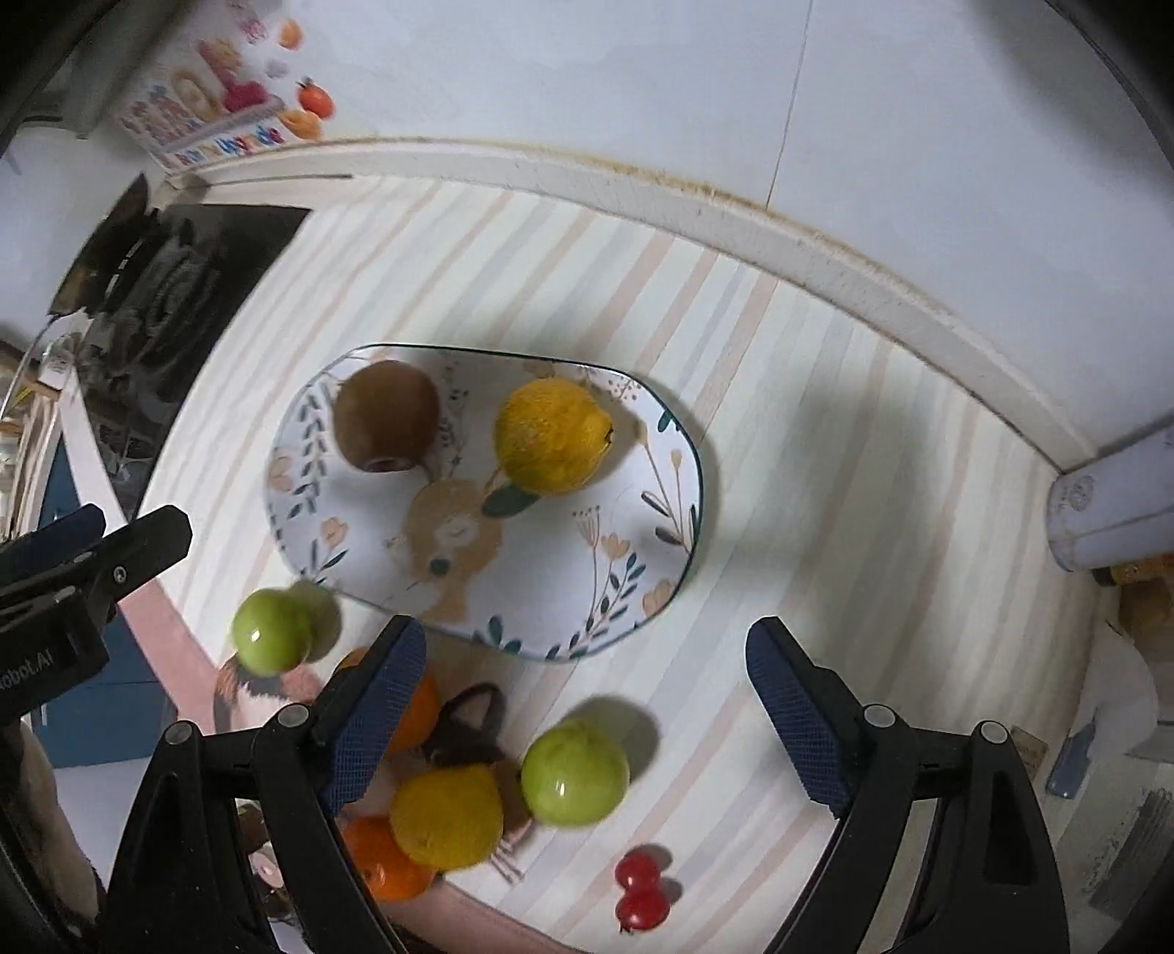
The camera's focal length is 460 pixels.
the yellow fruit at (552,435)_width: 0.05 m
